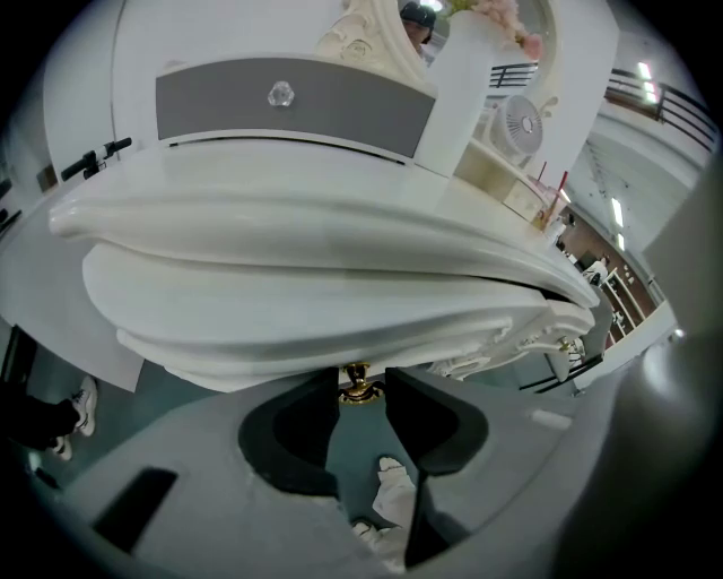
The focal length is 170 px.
How far does the camera sit from the small brass knob at pixel column 357, row 385? Answer in a sentence.
The small brass knob at pixel column 357, row 385 has a depth from the camera of 3.6 inches.

what is distance of pixel column 367, row 390 to the camera
Answer in a sentence.
The distance from the camera to pixel column 367, row 390 is 3.7 inches.

Range to pixel column 465, row 181? Answer in a sentence.
The z-distance from the camera to pixel column 465, row 181 is 13.6 inches.

